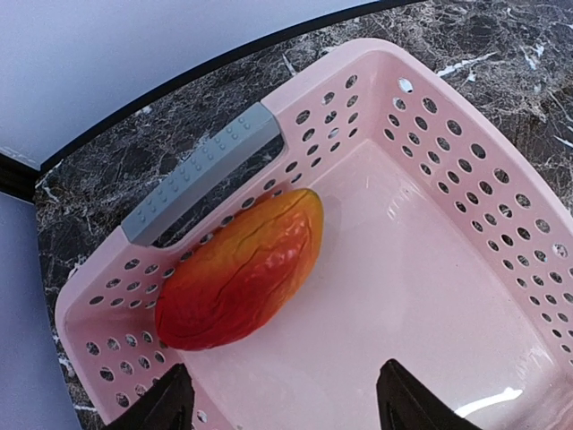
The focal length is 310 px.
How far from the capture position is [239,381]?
0.564 feet

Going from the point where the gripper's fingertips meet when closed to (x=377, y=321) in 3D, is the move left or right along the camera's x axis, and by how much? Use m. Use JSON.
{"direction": "right", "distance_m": 0.055}

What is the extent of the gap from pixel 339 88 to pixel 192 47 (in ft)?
0.585

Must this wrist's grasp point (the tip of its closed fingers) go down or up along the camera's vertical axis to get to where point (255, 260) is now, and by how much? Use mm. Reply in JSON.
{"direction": "up", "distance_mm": 34}

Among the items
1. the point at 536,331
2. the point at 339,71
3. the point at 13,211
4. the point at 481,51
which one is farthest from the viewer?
the point at 13,211

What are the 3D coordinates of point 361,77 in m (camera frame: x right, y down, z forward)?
(0.039, -0.065, 0.132)

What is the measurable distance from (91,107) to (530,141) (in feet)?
1.255

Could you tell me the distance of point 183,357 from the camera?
181 mm

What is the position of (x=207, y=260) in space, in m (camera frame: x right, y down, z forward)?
(-0.034, 0.021, 0.144)

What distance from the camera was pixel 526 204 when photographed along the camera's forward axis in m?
0.104

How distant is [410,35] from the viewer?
0.690ft

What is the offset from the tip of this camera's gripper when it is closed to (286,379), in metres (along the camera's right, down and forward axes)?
(0.002, 0.044, 0.075)

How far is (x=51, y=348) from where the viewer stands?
0.765ft

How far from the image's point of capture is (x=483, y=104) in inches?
7.32

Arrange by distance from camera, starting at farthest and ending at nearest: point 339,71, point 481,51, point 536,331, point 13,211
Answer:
point 13,211 > point 481,51 > point 536,331 > point 339,71

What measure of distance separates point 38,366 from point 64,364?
4.8cm

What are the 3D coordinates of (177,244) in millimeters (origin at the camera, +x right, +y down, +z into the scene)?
(-51, 14, 148)

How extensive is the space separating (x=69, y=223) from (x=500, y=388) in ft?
1.166

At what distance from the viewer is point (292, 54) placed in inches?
8.84

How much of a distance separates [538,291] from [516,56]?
0.669ft

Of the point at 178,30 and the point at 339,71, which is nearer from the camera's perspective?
the point at 339,71

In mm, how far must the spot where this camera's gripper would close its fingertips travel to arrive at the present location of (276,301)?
56

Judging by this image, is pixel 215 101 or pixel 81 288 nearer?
pixel 81 288

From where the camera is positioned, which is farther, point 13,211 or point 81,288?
point 13,211

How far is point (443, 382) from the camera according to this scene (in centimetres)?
14.9

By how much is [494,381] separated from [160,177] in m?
0.274

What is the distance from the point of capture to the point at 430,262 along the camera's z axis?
16.8 cm
